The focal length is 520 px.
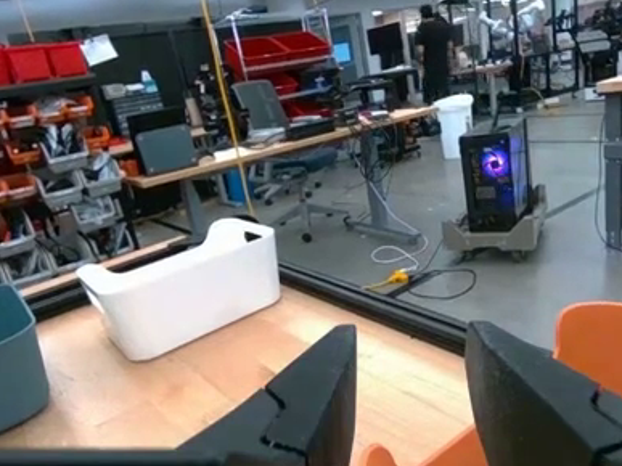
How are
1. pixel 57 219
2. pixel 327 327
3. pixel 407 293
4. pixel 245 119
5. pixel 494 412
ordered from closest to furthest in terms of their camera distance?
1. pixel 494 412
2. pixel 327 327
3. pixel 407 293
4. pixel 57 219
5. pixel 245 119

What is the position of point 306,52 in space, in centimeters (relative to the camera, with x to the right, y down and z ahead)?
(-3.2, -173.4, 509.8)

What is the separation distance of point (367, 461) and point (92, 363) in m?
0.416

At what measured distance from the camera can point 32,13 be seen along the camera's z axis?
4.722 metres

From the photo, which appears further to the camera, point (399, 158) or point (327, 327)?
point (399, 158)

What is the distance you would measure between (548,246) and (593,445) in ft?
9.648

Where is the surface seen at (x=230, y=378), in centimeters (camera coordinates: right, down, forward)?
(-7.1, 13.1, 46.9)

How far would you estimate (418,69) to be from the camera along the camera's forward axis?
16.687 ft

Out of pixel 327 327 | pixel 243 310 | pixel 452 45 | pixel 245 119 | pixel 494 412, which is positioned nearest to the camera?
pixel 494 412

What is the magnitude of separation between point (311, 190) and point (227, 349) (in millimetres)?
4140

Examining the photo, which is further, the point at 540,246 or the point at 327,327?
the point at 540,246

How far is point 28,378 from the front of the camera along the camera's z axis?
18.32 inches

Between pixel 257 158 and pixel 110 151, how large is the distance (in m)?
0.812

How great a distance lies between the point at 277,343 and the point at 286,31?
5110 millimetres

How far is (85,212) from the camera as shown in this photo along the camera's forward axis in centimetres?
270.6

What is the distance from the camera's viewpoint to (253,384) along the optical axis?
0.448 meters

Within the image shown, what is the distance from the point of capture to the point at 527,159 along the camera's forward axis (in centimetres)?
276.1

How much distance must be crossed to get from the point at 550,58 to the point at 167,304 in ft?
17.514

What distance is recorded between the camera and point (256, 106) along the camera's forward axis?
11.371 feet

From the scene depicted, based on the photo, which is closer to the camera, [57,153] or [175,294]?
[175,294]

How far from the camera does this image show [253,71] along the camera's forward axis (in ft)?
16.563

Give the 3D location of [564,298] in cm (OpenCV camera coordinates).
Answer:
(110.4, 28.2, 215.2)

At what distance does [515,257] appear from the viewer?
2670 mm
